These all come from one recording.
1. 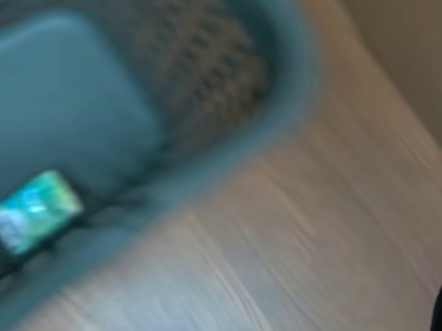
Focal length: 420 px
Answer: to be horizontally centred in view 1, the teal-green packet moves right.
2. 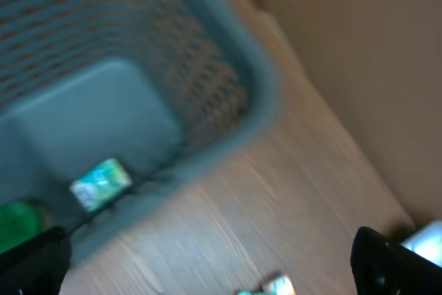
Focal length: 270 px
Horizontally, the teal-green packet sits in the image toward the left.
